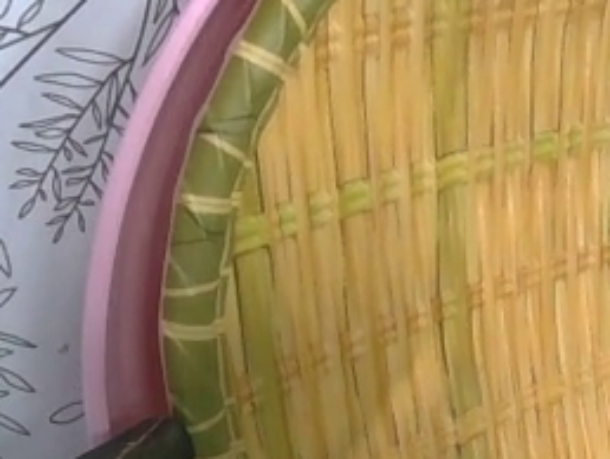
Let me know how far beyond the spot at (150, 422) the spot at (429, 337) sits along the viewing direction.
39 millimeters
The spot at (150, 296): more than 63 millimeters from the lens or not?
yes
From the spot at (150, 296), how far is the spot at (448, 176)?
61 millimeters
